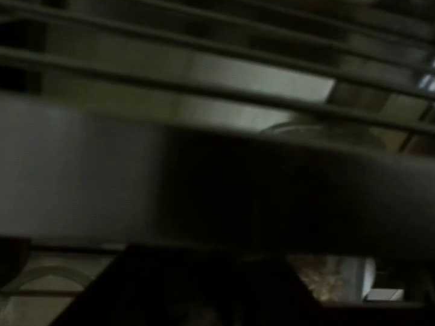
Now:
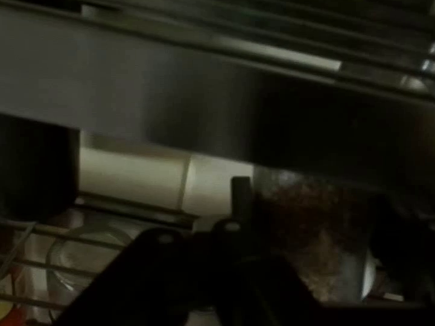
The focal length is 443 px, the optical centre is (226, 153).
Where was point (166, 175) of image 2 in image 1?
hidden
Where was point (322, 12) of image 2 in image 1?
[330, 21]
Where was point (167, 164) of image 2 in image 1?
hidden
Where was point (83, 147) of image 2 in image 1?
hidden
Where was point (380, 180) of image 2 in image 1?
moved
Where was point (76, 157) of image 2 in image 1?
hidden
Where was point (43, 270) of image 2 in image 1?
out of view
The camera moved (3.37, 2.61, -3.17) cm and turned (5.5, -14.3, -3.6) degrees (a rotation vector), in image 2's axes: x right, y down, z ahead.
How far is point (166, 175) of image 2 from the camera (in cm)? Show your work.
Same point in image 1: hidden, so can't triangulate
Depth by eye ≈ 21.9 cm
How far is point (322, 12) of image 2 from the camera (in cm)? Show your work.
Same point in image 1: (330, 21)
Lens distortion: small
With the camera's turn undone = (330, 21) rotated by (-5.5, 14.3, 3.6) degrees = (460, 67)
Shift in x = 460 - 322 = 138 px
Pixels from centre = 460 - 226 = 234 px
Depth = (focal length * move right - pixels from centre * move ahead) / shift = (443 * 3.37 - 234 * (-3.17)) / 138 = (1492.91 - (-741.78)) / 138 = 2234.69 / 138 = 16.2 cm
